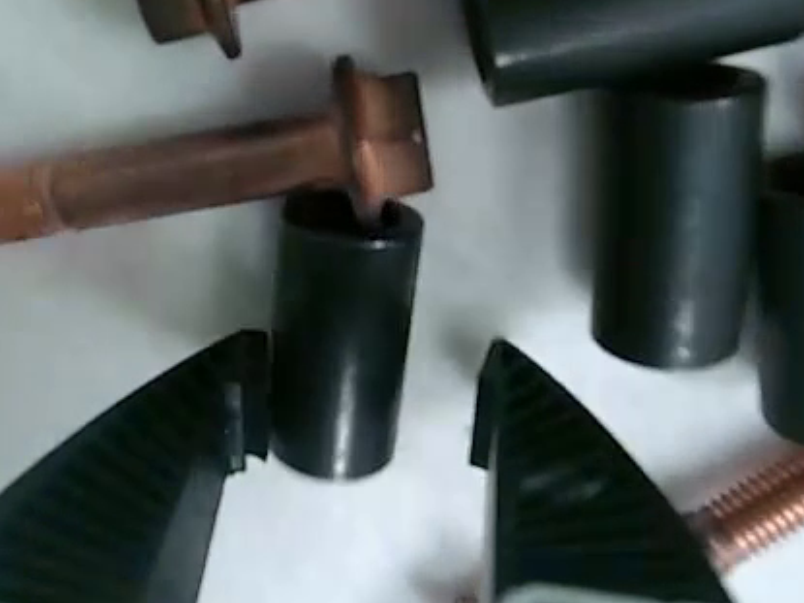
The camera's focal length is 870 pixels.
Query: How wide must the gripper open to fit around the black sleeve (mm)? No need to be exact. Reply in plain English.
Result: Around 22 mm, I'd say.
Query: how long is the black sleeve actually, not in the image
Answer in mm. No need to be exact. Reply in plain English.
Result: Somewhere around 44 mm.
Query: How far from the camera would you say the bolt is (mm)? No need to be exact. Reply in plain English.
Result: 136 mm.
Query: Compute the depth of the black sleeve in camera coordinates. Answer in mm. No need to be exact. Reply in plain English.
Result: Approximately 132 mm.
